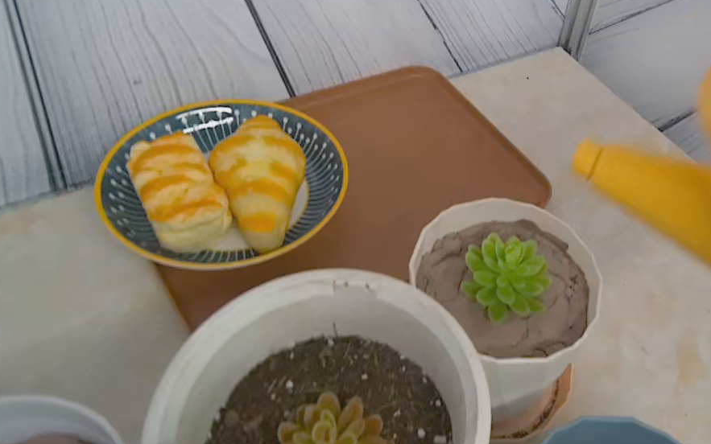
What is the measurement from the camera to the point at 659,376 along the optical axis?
38.7 centimetres

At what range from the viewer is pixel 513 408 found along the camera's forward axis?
1.203ft

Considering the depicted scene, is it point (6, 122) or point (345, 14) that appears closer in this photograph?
point (6, 122)

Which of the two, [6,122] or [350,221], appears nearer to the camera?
[350,221]

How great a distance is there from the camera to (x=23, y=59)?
1.918 ft

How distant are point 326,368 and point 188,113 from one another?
0.288m

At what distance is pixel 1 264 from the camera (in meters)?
0.497

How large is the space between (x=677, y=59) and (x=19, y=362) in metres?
0.767

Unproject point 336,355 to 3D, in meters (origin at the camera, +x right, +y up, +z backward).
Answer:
(-0.007, -0.071, -0.316)

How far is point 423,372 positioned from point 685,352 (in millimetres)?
256

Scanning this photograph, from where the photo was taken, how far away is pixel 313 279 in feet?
1.061

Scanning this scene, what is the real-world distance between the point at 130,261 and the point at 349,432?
0.895ft

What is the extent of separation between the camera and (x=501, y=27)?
0.700m

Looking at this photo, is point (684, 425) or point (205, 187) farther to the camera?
point (205, 187)

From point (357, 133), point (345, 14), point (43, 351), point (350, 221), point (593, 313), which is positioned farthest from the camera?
point (345, 14)

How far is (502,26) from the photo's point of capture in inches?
27.69

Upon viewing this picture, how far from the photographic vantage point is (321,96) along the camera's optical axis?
0.582 m

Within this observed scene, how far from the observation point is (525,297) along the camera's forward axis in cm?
33.4

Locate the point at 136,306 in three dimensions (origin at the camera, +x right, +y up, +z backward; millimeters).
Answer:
(-152, -60, -462)

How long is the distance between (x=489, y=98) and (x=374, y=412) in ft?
1.391

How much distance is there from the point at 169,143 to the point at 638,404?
1.376 feet

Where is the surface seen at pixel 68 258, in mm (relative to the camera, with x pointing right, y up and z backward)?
(-209, -27, -496)

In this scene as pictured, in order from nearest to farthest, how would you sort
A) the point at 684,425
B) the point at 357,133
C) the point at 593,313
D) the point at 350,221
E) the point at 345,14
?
the point at 593,313
the point at 684,425
the point at 350,221
the point at 357,133
the point at 345,14
